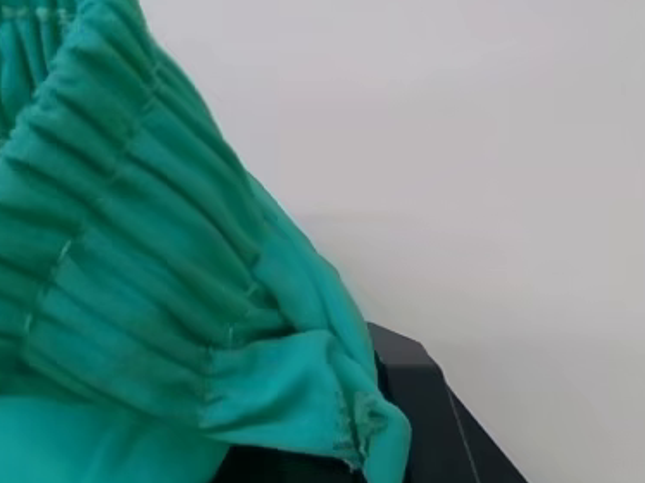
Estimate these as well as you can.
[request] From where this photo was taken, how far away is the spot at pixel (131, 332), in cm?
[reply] 6.4 cm
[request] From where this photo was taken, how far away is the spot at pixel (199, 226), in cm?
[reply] 6.6 cm
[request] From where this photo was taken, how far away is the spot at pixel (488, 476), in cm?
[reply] 6.3 cm
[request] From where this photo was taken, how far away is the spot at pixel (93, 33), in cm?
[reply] 6.0 cm
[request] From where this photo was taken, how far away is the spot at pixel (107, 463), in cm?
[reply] 9.3 cm
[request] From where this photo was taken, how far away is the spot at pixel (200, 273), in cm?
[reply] 6.6 cm
